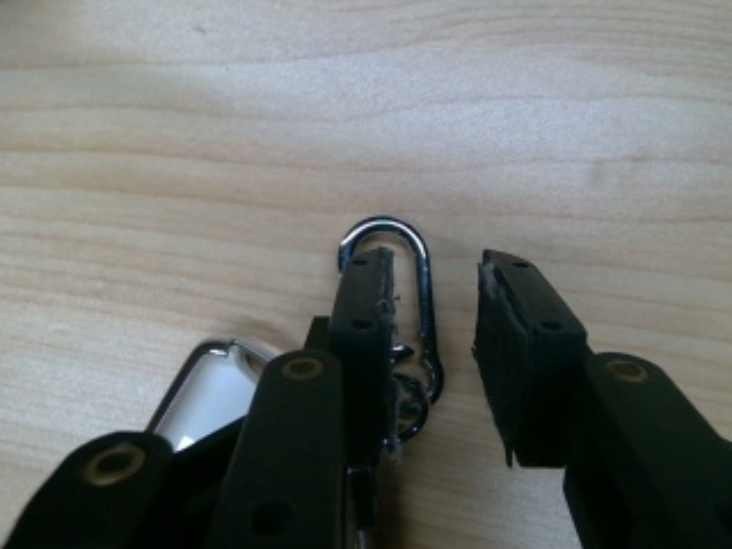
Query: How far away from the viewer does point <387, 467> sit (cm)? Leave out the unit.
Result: 11.9
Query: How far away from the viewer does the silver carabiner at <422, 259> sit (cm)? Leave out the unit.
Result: 11.7
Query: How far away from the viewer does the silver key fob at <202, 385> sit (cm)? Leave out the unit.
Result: 9.5
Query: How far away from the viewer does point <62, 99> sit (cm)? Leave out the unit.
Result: 12.5
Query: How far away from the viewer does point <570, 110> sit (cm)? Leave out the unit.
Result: 11.9
